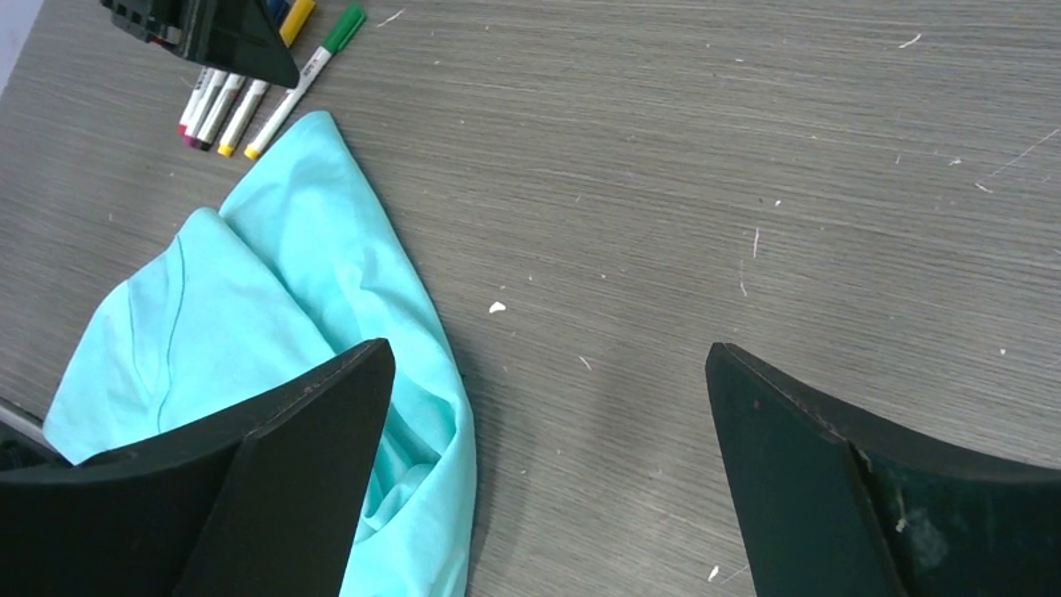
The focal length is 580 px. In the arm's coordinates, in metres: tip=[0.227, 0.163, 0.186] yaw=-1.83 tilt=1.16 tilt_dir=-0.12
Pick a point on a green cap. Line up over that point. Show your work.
Green cap: pixel (354, 16)
Spot straight below the gripper: (652, 400)
Gap right in the picture ≈ -0.204 m
Gap up in the picture ≈ 0.284 m
Picture right, in the arm's axes = (cos(yaw), sin(yaw)) = (cos(-1.83), sin(-1.83)) = (-0.256, -0.967)
Picture up, in the arm's axes = (-sin(yaw), cos(yaw)) = (0.967, -0.256)
Move = gap right × picture right + gap up × picture up = -0.204 × (-0.256, -0.967) + 0.284 × (0.967, -0.256) = (0.327, 0.125) m
Target = tip + move = (0.227, 0.163) + (0.327, 0.125) = (0.554, 0.288) m
Length of the move = √(0.327² + 0.125²) = 0.350 m
Lined up already (within 0.02 m)? 0.350 ≥ 0.02, so no
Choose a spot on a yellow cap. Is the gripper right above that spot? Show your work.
Yellow cap: pixel (303, 5)
Spot straight below the gripper: (652, 400)
Gap right in the picture ≈ -0.248 m
Gap up in the picture ≈ 0.304 m
Picture right, in the arm's axes = (cos(yaw), sin(yaw)) = (cos(-1.83), sin(-1.83)) = (-0.256, -0.967)
Picture up, in the arm's axes = (-sin(yaw), cos(yaw)) = (0.967, -0.256)
Move = gap right × picture right + gap up × picture up = -0.248 × (-0.256, -0.967) + 0.304 × (0.967, -0.256) = (0.357, 0.162) m
Target = tip + move = (0.227, 0.163) + (0.357, 0.162) = (0.584, 0.325) m
Length of the move = √(0.357² + 0.162²) = 0.392 m
Lined up (within 0.02 m)? 0.392 ≥ 0.02, so no
